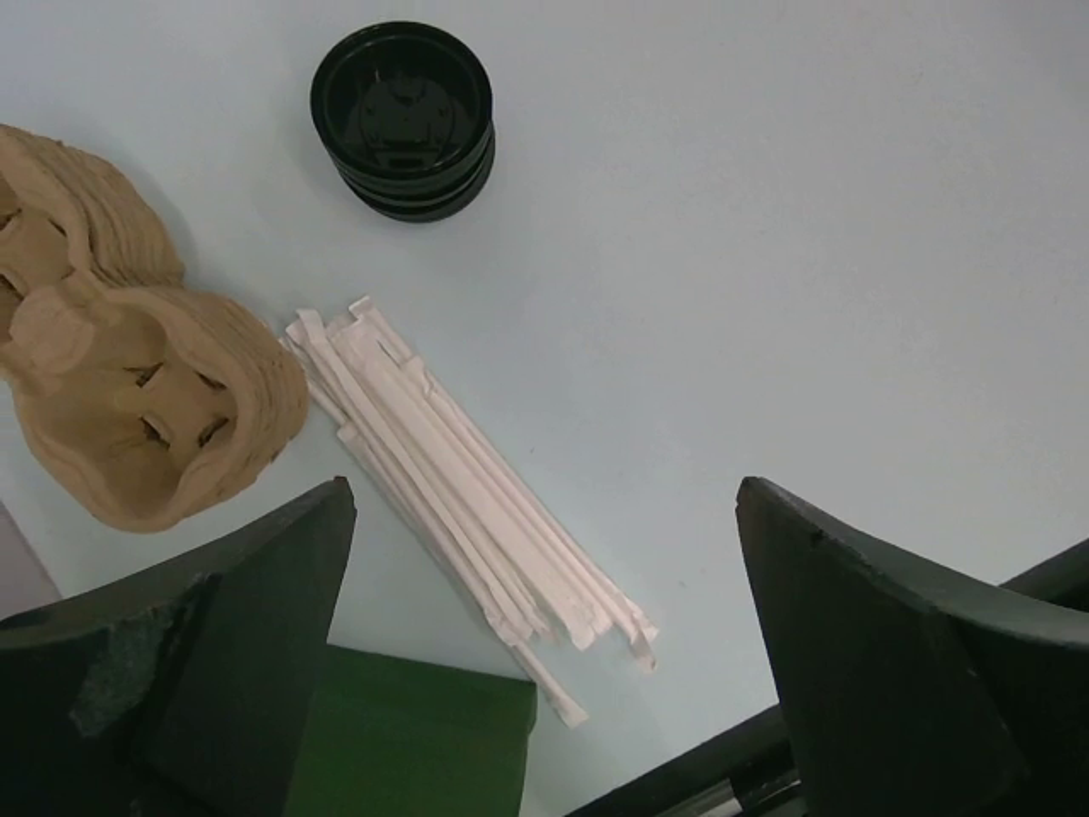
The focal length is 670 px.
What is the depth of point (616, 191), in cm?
39.3
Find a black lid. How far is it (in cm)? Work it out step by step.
Pixel: (399, 92)
Endpoints: (333, 158), (487, 81)
Apparent span = sqrt((487 - 333)^2 + (158 - 81)^2) = 172 px
True span ≈ 8.7 cm
Depth = focal length * true span / apparent span = 670 * 8.7 / 172 = 33.9 cm
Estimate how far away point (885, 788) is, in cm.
8.6
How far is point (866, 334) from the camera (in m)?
0.39
